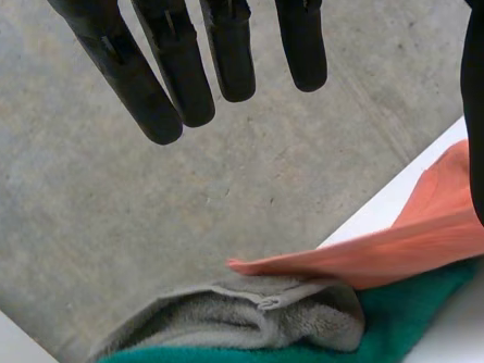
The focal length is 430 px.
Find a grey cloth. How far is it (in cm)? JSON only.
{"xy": [247, 312], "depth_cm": 28.4}
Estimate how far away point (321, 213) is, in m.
0.653
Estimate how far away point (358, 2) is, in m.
0.638
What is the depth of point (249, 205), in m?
0.622
